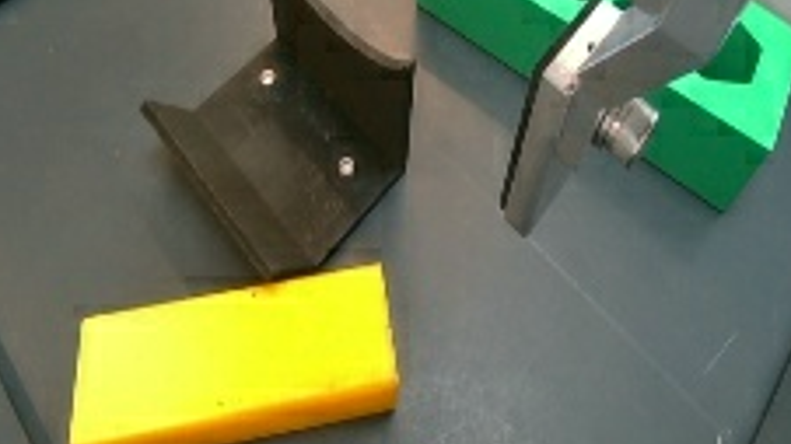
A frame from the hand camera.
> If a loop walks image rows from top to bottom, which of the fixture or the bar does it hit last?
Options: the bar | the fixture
the bar
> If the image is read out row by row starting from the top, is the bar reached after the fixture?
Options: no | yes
yes
